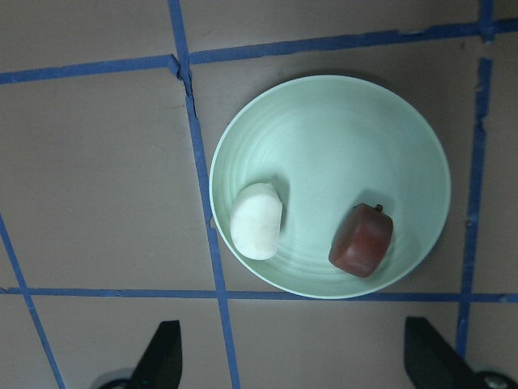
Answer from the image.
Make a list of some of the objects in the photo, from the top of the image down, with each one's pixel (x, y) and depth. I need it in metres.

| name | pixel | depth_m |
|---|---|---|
| light green plate | [329, 145] | 0.324 |
| white oval object | [256, 215] | 0.318 |

